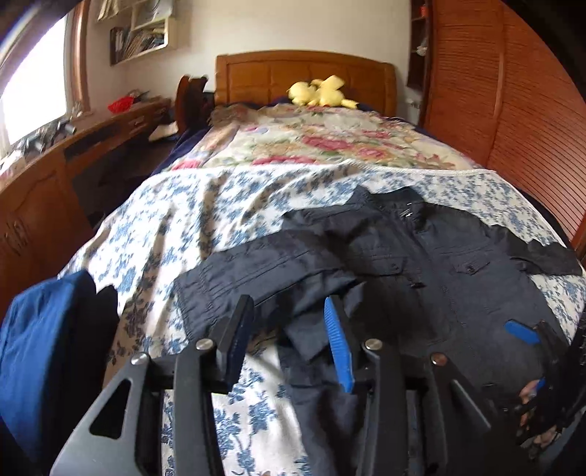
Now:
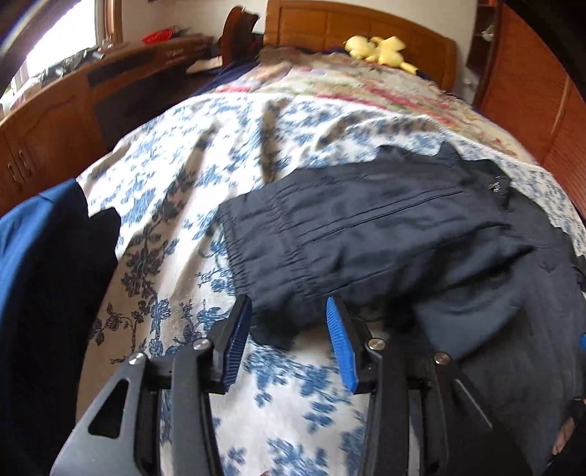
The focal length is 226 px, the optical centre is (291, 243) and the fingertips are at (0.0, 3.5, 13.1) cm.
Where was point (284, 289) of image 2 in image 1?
[205, 324]
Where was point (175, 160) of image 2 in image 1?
[145, 244]
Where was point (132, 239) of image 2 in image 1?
[126, 304]
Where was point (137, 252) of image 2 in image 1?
[130, 311]
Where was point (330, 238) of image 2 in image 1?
[226, 295]
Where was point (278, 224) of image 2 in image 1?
[202, 289]
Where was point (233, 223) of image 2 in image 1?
[182, 289]
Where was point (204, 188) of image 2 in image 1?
[166, 265]
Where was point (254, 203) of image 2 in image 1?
[192, 277]
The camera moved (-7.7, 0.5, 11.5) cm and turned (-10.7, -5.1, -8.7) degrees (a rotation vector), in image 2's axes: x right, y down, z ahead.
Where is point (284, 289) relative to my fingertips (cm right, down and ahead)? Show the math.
Match in image 1: (205, 324)
Lens distortion: too large to triangulate
Estimated depth ~ 12.6 cm
Right of the camera = (x - centre x) * depth / focal length = (284 - 291) * 12.6 / 226 = -0.4 cm
Down from the camera = (y - centre y) * depth / focal length = (289 - 243) * 12.6 / 226 = 2.6 cm
Offset = (right, down, depth) - fingertips = (-0.4, 2.6, 12.6) - (0.0, 3.5, 13.1) = (-0.4, -0.9, -0.5) cm
Would the fingertips close on that exact spot? yes
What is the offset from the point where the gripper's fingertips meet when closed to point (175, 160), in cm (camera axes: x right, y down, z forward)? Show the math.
Match in image 1: (145, 244)
Lens distortion: too large to triangulate
Estimated depth ~ 25.1 cm
Right of the camera ~ -15.1 cm
Down from the camera ~ -10.7 cm
Offset = (right, down, depth) - fingertips = (-15.1, -10.7, 25.1) - (0.0, 3.5, 13.1) = (-15.1, -14.2, 12.0) cm
Would the fingertips close on that exact spot? no
